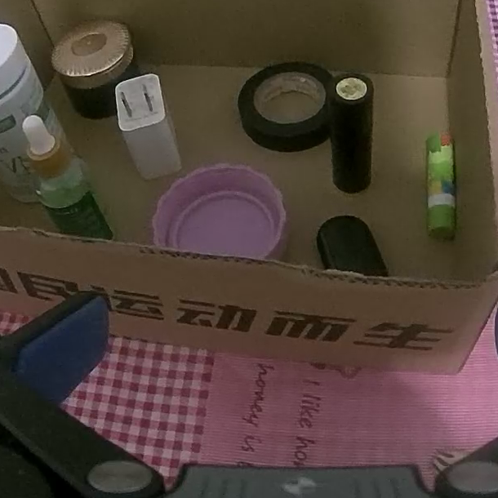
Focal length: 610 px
In a mirrored, selfie-style preview of this shot, which way from the green dropper bottle near [64, 180] is the white charger: left or right?
left
To place a cup beside the green dropper bottle near [64, 180] on the side away from the white charger, should it go left or right of the green dropper bottle near [64, 180] in the image?
left
Moving the black cylinder near [351, 131] which way, right or left, would make it less off-centre in the picture?
left
